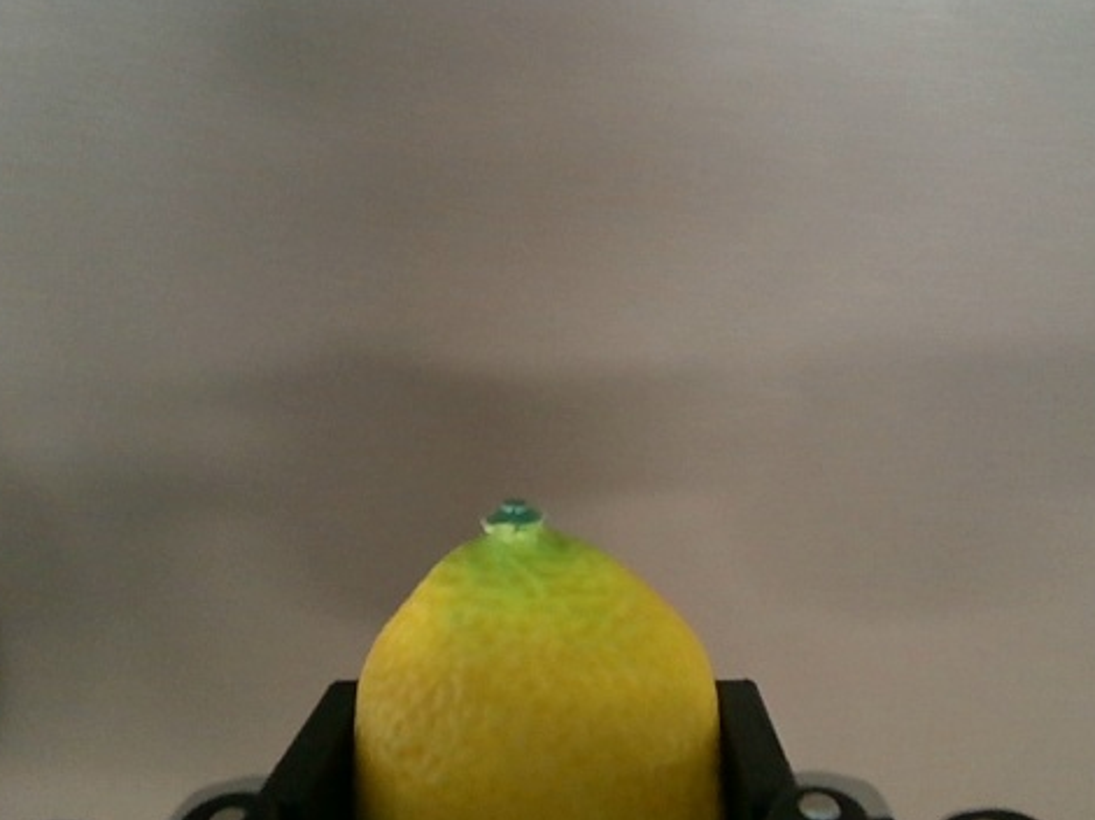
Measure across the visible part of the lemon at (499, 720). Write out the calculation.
Actual size ~ 5.4 cm
Edge pixels: (357, 720), (716, 720)
Size in the image = 716 - 357 = 359 px
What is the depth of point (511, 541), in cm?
14.7
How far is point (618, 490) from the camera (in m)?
0.258
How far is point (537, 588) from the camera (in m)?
0.139
